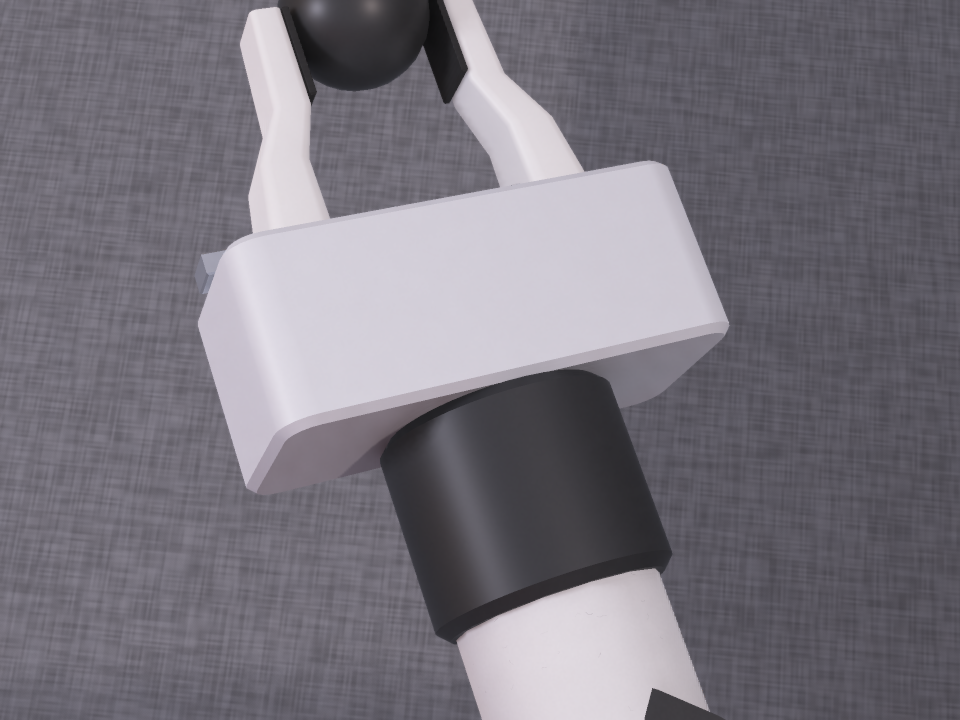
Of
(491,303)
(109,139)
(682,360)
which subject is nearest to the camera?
(491,303)

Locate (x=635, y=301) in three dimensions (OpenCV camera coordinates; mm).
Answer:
(38, -14, 410)

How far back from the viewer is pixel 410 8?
43.8 cm

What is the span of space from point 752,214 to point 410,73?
32.6cm

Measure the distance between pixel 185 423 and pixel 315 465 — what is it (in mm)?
968

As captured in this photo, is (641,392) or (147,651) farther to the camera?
(147,651)

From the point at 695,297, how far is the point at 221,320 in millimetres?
118

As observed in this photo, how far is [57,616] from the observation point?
51.25 inches

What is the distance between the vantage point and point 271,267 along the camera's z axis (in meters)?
0.385

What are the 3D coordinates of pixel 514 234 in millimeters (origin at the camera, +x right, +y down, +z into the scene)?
(8, -31, 407)

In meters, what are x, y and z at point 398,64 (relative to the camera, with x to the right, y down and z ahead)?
(-0.022, -0.079, 0.444)

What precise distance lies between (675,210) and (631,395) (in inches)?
2.20

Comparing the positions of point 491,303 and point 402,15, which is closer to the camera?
point 491,303

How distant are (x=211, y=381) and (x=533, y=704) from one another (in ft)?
3.347

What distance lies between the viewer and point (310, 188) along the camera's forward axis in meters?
0.415

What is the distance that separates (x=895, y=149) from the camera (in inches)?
56.98

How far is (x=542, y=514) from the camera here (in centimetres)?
38.1

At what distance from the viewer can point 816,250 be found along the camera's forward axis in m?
1.414

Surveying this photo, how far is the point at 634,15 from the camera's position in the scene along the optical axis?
4.891 feet

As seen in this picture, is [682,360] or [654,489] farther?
[654,489]

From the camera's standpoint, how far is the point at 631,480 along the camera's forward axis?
1.301 ft

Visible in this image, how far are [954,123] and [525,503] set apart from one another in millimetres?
1174

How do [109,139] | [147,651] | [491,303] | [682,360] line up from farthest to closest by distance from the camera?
[109,139]
[147,651]
[682,360]
[491,303]
